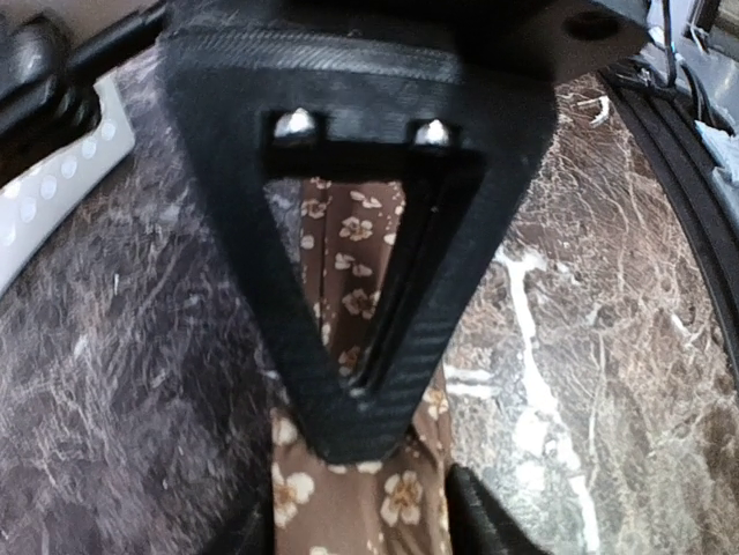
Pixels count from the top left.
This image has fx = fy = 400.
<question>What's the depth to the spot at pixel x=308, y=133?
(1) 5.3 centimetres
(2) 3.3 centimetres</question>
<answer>1</answer>
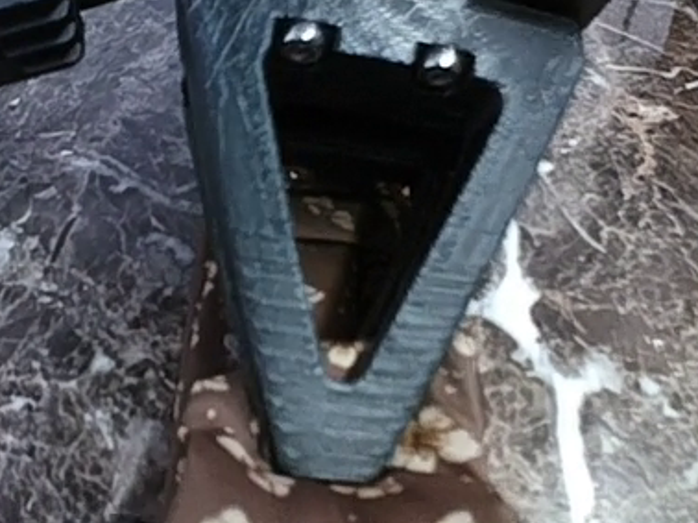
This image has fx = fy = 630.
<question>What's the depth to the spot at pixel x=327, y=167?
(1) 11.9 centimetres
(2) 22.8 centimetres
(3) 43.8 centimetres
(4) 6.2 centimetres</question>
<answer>1</answer>
